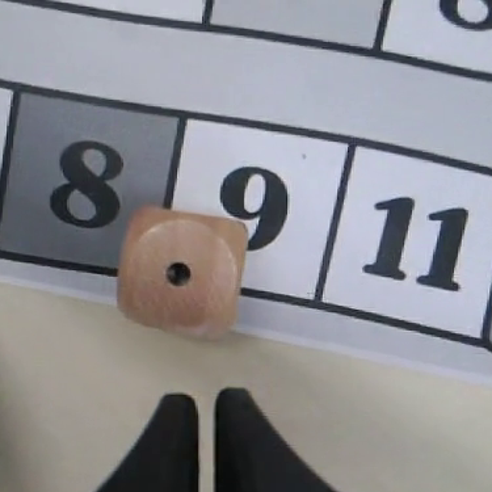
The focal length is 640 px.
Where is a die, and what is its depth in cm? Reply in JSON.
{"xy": [183, 259], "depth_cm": 15.0}
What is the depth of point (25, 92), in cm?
17.9
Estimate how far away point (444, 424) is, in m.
0.183
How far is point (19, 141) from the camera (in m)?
0.180
